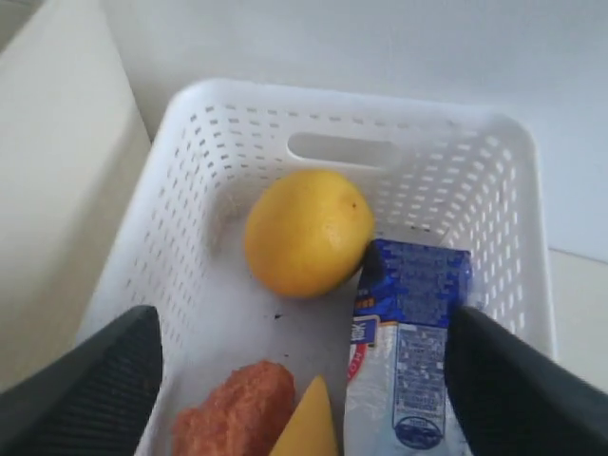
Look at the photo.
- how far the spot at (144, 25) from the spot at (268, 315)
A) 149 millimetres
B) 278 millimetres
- A
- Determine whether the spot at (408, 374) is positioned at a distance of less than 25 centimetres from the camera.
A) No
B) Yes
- B
